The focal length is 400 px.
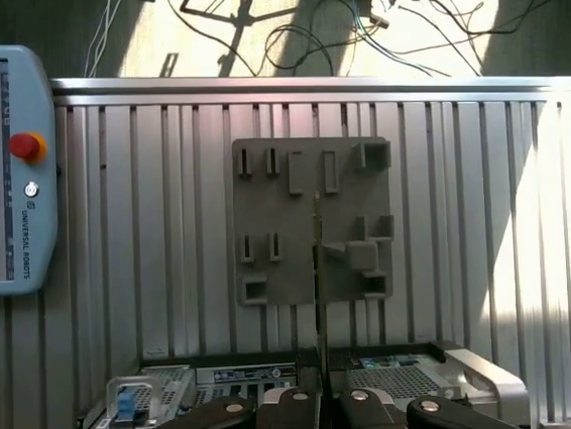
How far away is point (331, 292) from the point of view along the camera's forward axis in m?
0.525

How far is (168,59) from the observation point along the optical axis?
1.373m

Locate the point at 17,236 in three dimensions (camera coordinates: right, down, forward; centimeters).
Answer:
(-31.4, 2.6, 47.2)

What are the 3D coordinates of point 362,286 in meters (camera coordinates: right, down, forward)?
(0.099, 0.092, 0.512)

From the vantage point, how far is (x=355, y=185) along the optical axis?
532 millimetres

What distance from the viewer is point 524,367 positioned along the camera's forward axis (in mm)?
544

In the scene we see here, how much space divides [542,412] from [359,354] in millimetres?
282

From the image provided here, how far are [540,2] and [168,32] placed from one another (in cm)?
138.1

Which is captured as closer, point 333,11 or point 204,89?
point 204,89

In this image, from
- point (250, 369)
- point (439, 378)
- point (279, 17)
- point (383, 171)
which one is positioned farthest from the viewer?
point (279, 17)

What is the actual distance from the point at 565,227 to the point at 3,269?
2.425ft

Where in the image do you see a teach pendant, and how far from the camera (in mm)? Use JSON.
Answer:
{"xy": [5, 170], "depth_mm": 477}

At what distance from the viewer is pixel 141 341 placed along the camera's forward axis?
514mm

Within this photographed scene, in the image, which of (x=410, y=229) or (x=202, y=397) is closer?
(x=202, y=397)

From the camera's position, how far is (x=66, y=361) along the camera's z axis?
0.505 meters

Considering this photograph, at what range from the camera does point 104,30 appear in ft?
4.470

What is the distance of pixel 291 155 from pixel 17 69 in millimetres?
340

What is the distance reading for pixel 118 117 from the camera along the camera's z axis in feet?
1.717

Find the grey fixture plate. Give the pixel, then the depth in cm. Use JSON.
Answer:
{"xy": [278, 211], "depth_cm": 52.4}
